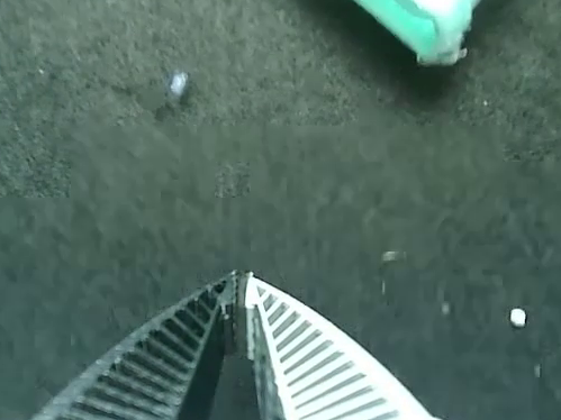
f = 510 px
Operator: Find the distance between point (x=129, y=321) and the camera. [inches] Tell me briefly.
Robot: Close to 6.5 inches.
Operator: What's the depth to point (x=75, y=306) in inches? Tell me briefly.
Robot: 6.6 inches from the camera.
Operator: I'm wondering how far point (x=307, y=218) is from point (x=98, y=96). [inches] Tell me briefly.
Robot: They're about 3.3 inches apart.
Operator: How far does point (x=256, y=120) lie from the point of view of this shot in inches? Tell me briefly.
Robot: Close to 6.7 inches.
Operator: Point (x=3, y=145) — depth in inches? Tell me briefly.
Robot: I'd say 7.1 inches.
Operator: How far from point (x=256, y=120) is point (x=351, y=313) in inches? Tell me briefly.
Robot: Looks like 2.8 inches.
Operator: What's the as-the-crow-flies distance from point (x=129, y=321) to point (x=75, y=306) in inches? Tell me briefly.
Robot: My estimate is 0.8 inches.
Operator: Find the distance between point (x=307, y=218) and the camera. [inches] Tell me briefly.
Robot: The camera is 6.4 inches from point (x=307, y=218).
